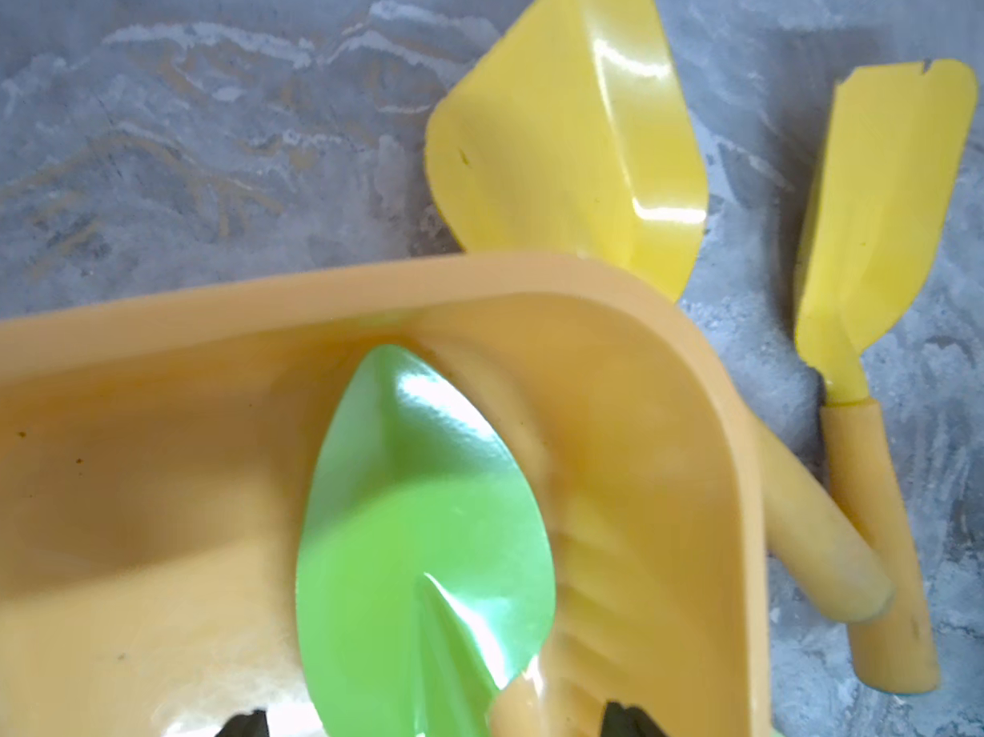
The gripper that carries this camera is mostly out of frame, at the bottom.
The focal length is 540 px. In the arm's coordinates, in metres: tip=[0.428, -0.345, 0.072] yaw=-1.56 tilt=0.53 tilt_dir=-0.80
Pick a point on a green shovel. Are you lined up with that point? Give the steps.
Green shovel: at (425, 579)
Where the gripper would land: (375, 633)
Gap right in the picture ≈ 0.012 m
Gap up in the picture ≈ 0.012 m
Picture right, in the arm's axes = (cos(yaw), sin(yaw)) = (cos(-1.56), sin(-1.56)) = (0.011, -1.000)
Picture up, in the arm's axes = (-sin(yaw), cos(yaw)) = (1.000, 0.011)
Move = gap right * picture right + gap up * picture up = 0.012 * (0.011, -1.000) + 0.012 * (1.000, 0.011) = (0.012, -0.012) m
Target = tip + move = (0.428, -0.345) + (0.012, -0.012) = (0.440, -0.357) m
Distance to move = sqrt(0.012^2 + (-0.012)^2) = 0.017 m
Lined up (within 0.02 m)? 0.017 < 0.02, so yes
